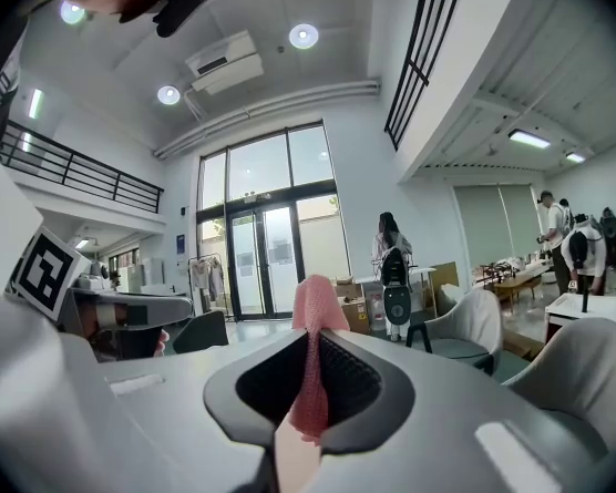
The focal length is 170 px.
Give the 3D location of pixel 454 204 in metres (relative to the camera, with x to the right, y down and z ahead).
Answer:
(2.725, -0.795, 2.460)

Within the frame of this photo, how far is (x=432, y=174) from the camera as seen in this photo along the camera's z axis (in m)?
2.565

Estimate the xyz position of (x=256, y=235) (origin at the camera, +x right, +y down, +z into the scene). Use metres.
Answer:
(-1.069, -0.230, 3.420)

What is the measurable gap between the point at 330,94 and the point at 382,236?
10.828 feet

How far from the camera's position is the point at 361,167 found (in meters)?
2.890

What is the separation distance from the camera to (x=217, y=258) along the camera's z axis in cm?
326.4

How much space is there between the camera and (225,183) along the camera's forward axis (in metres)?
3.661

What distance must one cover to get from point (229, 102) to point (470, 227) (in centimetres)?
624.4

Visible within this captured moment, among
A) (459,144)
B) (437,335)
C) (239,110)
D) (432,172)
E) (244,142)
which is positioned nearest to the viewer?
(437,335)

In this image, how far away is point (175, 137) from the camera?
3605mm

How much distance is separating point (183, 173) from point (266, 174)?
7.843ft

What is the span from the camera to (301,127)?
347.5 cm

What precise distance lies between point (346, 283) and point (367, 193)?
1625mm

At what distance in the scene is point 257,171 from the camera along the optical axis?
357.5 cm

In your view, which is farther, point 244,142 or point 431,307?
point 244,142

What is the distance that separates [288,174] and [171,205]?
318.0 centimetres

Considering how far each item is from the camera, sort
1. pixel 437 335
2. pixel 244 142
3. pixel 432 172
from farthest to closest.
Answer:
pixel 244 142 > pixel 432 172 > pixel 437 335

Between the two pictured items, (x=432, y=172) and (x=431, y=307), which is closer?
(x=431, y=307)

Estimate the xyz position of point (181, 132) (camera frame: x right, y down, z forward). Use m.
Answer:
(-3.612, -3.209, 3.583)

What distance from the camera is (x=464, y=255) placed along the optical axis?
92.82 inches

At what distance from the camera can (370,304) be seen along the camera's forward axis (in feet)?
6.979

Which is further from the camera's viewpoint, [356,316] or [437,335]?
[356,316]

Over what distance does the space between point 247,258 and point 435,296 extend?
3.550m
